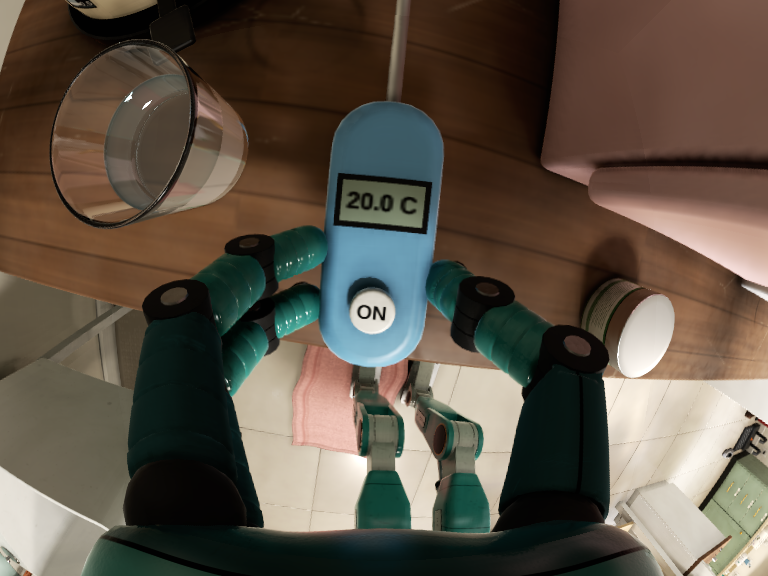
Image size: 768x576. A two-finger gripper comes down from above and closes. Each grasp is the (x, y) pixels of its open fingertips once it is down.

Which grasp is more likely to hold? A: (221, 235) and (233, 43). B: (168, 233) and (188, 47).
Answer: B

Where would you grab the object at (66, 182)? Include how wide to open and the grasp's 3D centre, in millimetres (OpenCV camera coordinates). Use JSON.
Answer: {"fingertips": [[163, 222], [210, 75]], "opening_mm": 90, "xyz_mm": [-114, -80, 164]}

